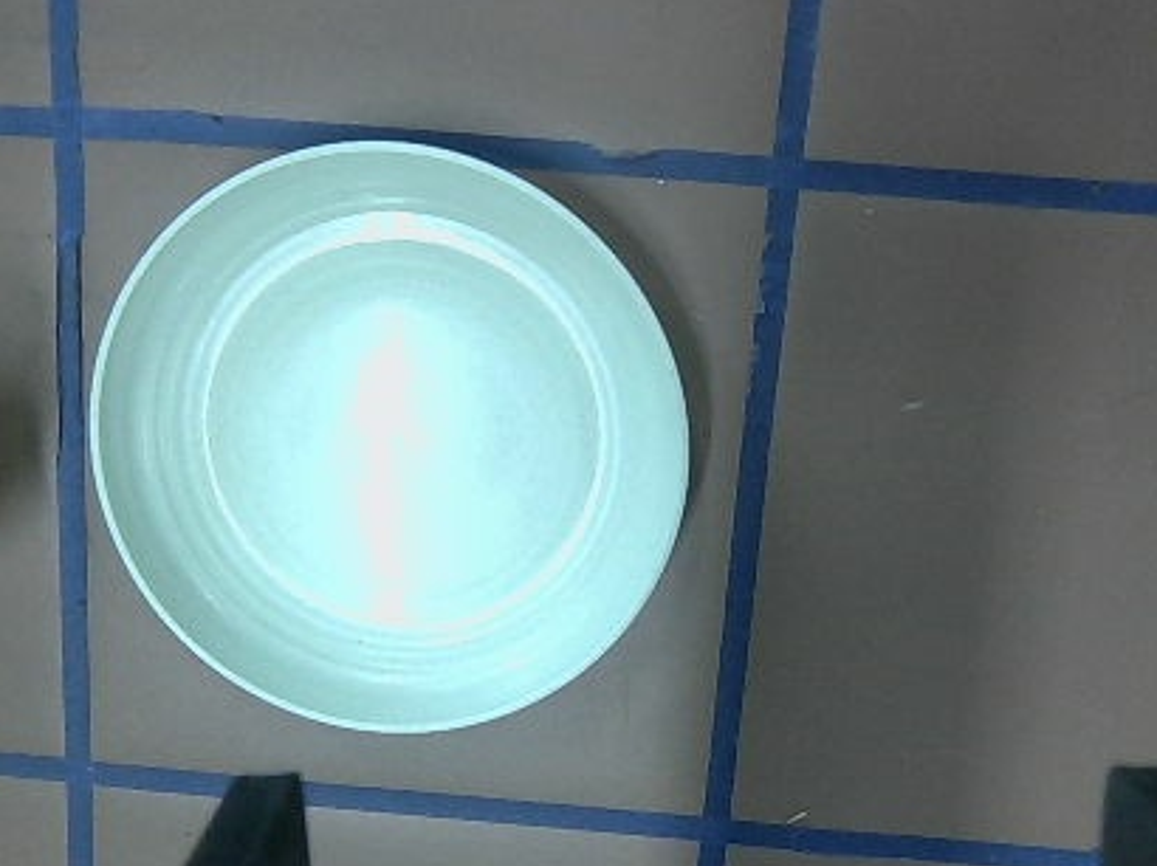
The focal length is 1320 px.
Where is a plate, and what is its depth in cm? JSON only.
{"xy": [393, 441], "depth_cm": 45.2}
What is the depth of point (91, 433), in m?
0.436
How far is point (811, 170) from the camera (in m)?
0.431
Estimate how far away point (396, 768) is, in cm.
48.9
